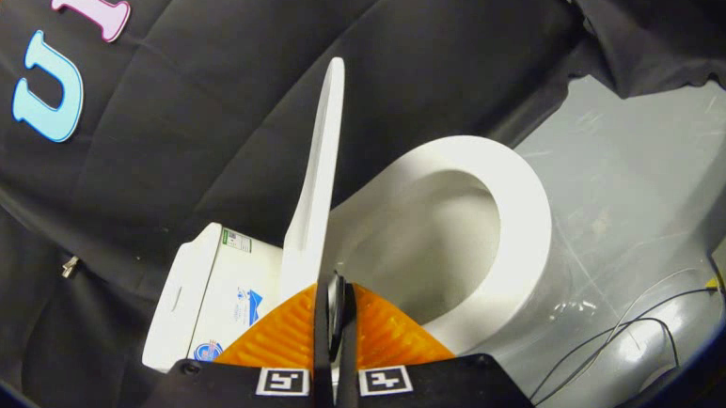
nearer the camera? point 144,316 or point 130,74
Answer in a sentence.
It's point 130,74.
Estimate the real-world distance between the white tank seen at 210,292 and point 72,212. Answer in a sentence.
My estimate is 81.7 cm.
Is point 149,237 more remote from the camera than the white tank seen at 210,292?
yes
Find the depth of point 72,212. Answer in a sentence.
I'd say 72.7 cm.
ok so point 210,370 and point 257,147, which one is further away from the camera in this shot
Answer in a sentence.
I'd go with point 257,147.
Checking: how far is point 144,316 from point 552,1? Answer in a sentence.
I get 191.8 cm.
